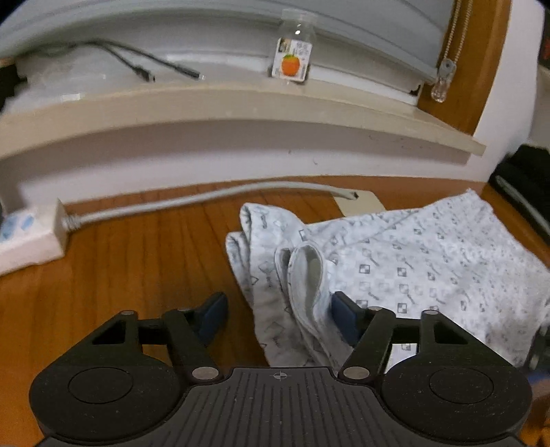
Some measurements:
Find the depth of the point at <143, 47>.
The camera is 18.2 cm from the point at <143, 47>.
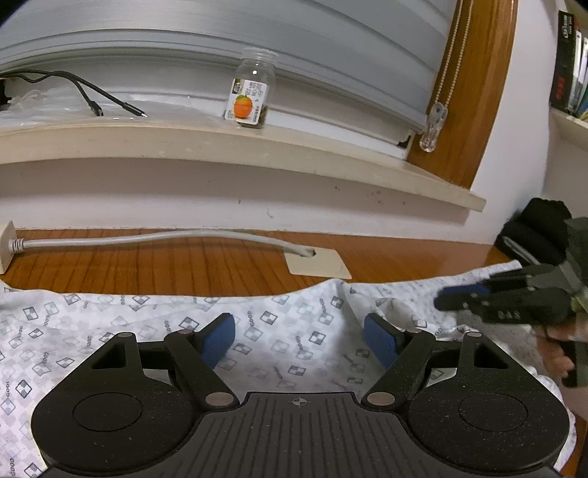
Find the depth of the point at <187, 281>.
The camera is 20.5 cm from the point at <187, 281>.
